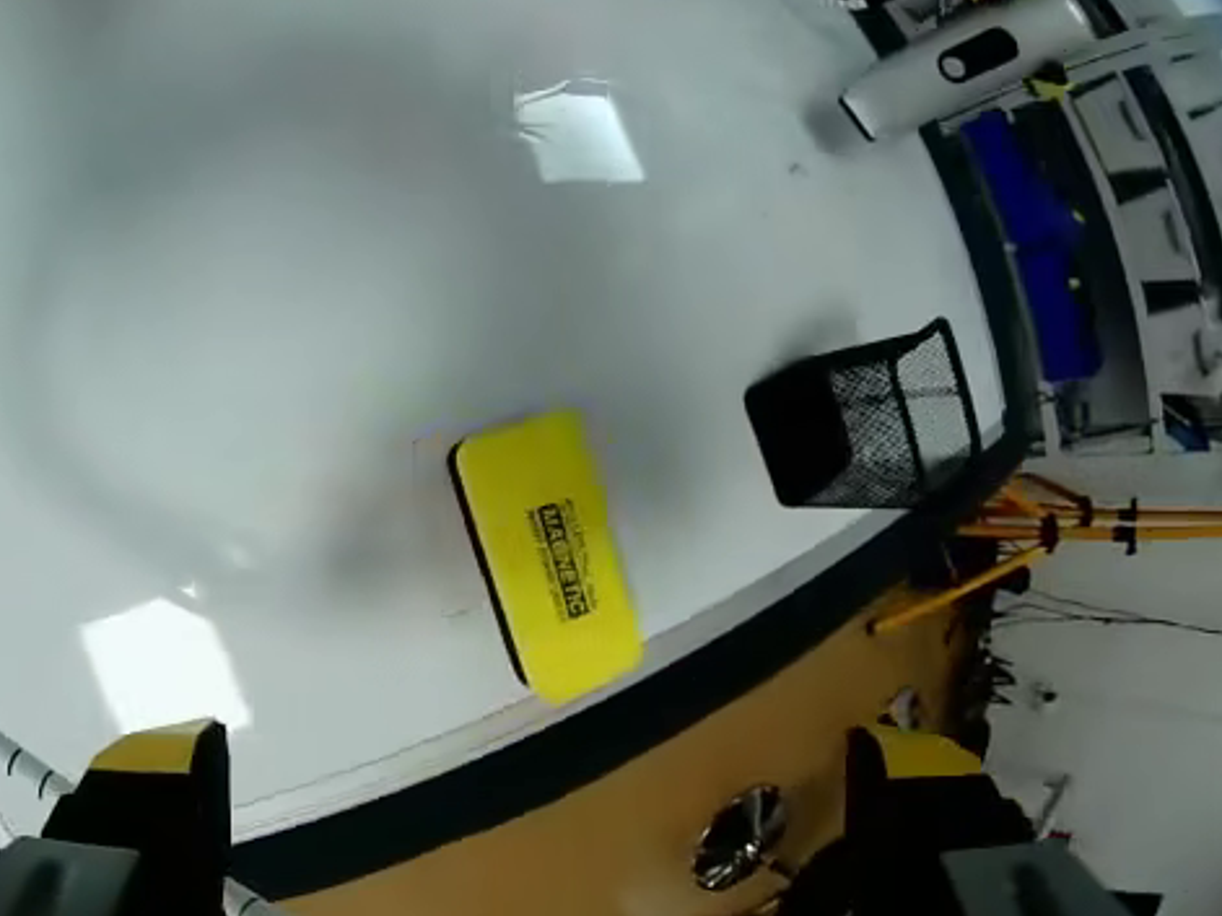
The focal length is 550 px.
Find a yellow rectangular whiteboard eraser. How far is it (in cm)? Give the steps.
Pixel: (527, 478)
Edge pixels: (510, 426), (591, 689)
Apparent size = √((591 − 510)² + (689 − 426)²) = 275 px
Physical size ≈ 10.8 cm
Distance = focal length × physical size / apparent size = 550 × 10.8 / 275 = 21.6 cm
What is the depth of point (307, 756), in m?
0.193
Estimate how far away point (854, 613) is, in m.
0.326
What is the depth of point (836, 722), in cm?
145.6
